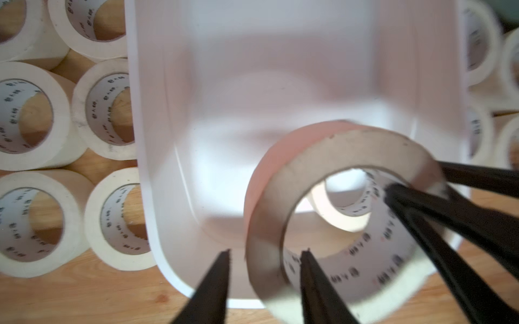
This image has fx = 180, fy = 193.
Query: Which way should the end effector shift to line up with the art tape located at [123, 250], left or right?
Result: Looks like left.
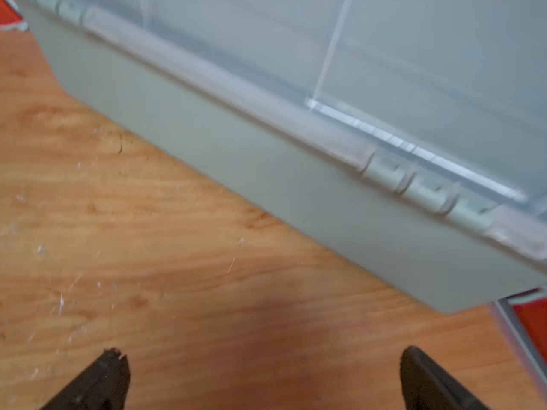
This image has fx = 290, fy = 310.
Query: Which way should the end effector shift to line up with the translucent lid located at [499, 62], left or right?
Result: Looks like right.
